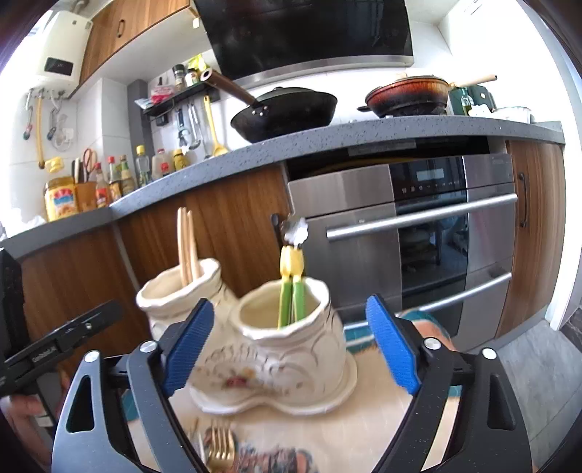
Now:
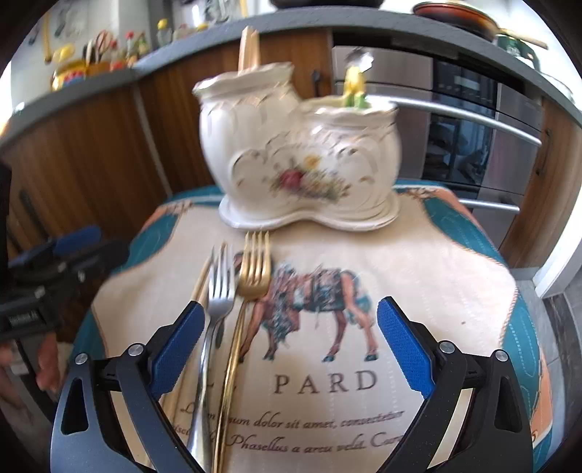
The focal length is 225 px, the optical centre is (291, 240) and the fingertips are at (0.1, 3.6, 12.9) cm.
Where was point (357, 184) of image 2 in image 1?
[294, 388]
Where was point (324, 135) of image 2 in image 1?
[254, 353]
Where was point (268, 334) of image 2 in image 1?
out of view
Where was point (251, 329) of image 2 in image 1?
out of view
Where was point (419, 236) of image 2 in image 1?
[380, 399]
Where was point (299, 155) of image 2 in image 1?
[237, 367]
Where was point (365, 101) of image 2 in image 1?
[306, 284]
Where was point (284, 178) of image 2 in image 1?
[231, 382]
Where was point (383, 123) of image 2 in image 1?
[311, 333]
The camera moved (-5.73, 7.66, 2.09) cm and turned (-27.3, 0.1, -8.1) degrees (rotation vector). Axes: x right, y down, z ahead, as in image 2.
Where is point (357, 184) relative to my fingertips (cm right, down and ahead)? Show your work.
Same point in image 1: (294, 388)
Lens distortion: too large to triangulate
Depth ≈ 16.1 cm
Right of the camera ≈ 5.0 cm
Down from the camera ≈ -4.2 cm
Offset = (right, down, depth) - fingertips = (5.0, -4.2, 16.1) - (0.1, 3.6, 12.9) = (4.9, -7.8, 3.2) cm
Between the fingers? no
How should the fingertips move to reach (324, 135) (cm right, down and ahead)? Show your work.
Same point in image 1: (254, 353)
Lens distortion: too large to triangulate
Depth ≈ 14.8 cm
Right of the camera ≈ 2.4 cm
Down from the camera ≈ -7.5 cm
Offset = (right, down, depth) - fingertips = (2.4, -7.5, 14.8) - (0.1, 3.6, 12.9) = (2.3, -11.1, 1.9) cm
Between the fingers? no
